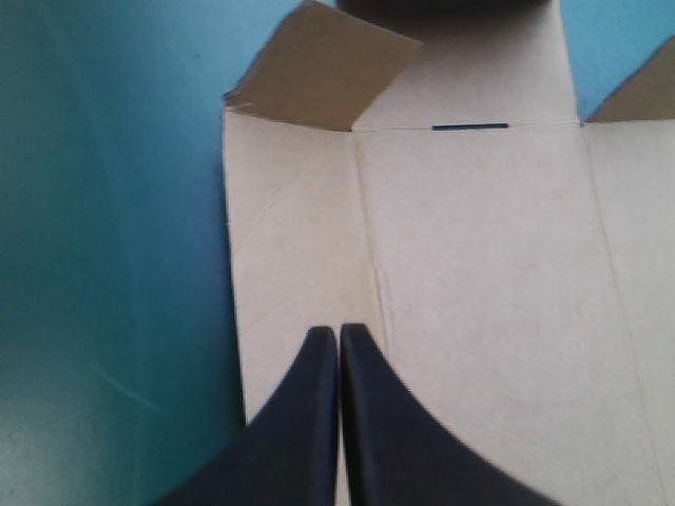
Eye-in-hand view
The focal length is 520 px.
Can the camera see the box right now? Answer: Yes.
